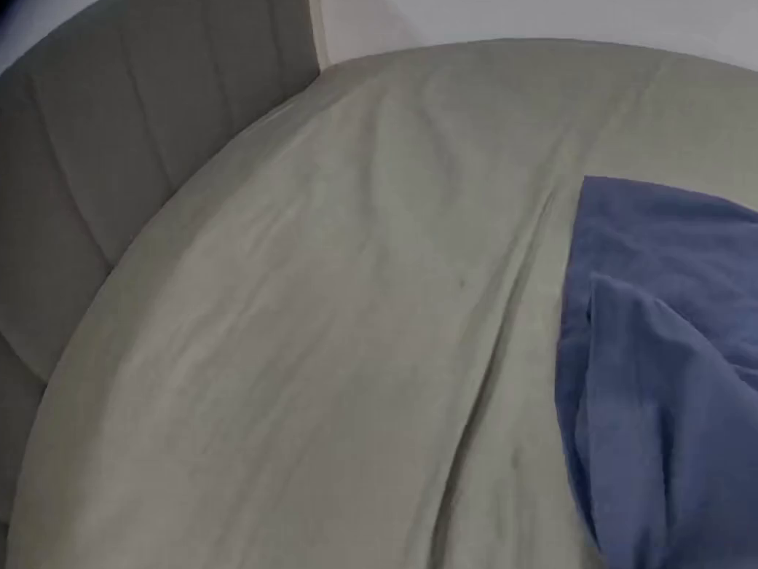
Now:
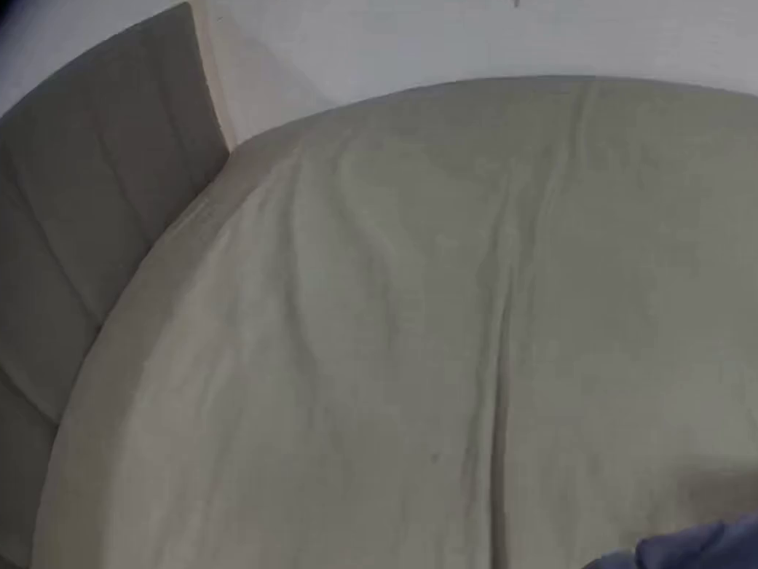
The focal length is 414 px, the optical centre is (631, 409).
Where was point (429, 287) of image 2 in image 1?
[486, 174]
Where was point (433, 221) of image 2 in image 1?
[501, 132]
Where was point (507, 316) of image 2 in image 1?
[550, 201]
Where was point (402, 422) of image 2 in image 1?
[437, 260]
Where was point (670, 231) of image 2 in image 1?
[712, 169]
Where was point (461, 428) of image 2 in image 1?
[487, 270]
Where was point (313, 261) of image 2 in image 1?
[387, 149]
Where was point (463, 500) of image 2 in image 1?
[472, 320]
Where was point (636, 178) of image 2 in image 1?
[690, 128]
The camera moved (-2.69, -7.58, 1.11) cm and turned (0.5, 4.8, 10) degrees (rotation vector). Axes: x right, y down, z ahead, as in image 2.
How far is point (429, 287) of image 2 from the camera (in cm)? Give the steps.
Same point in image 1: (486, 174)
Lens distortion: too large to triangulate
Depth by eye ≈ 27.0 cm
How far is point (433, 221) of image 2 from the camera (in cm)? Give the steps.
Same point in image 1: (501, 132)
Lens distortion: too large to triangulate
Depth by eye ≈ 31.3 cm
